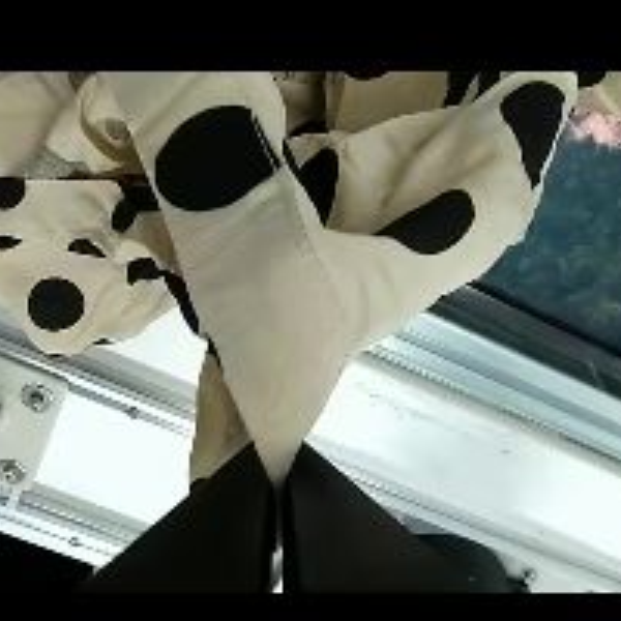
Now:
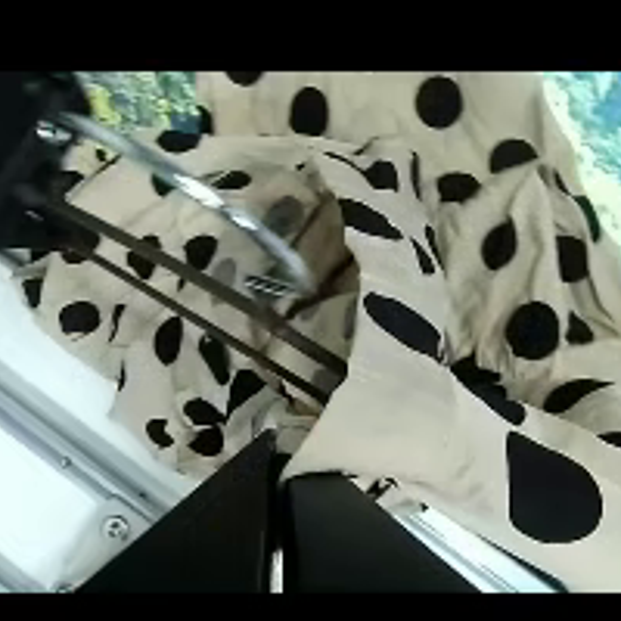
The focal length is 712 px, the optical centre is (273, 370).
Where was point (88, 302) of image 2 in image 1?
out of view
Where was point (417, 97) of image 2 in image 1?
out of view
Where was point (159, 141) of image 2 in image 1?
out of view
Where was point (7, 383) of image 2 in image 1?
out of view
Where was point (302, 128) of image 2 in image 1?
out of view
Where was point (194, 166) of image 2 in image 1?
out of view
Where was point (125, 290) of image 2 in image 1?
out of view
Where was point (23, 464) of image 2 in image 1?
out of view
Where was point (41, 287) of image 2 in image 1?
out of view
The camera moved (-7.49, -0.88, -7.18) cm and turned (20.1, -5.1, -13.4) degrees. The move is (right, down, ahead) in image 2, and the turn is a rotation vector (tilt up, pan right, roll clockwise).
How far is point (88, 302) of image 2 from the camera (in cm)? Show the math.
Match in image 1: out of view, so can't triangulate
Estimated depth ≈ 45.5 cm
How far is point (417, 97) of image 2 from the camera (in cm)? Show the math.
Match in image 1: out of view, so can't triangulate
Estimated depth ≈ 38.7 cm
